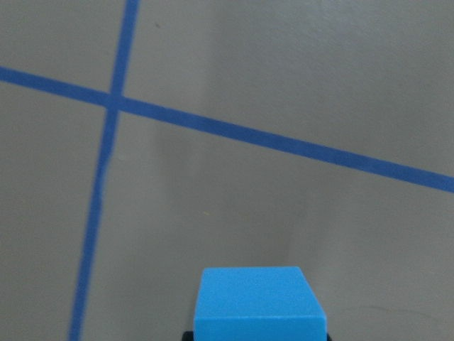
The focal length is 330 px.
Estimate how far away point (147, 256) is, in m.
0.245
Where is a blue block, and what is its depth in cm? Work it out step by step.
Pixel: (245, 303)
Edge pixels: (196, 304), (318, 304)
Size in pixels = 318 - 196 = 122 px
True size: about 4.8 cm
Distance = focal length * true size / size in pixels = 330 * 4.8 / 122 = 13.0 cm
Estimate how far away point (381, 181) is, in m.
0.226
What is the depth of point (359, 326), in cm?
23.3
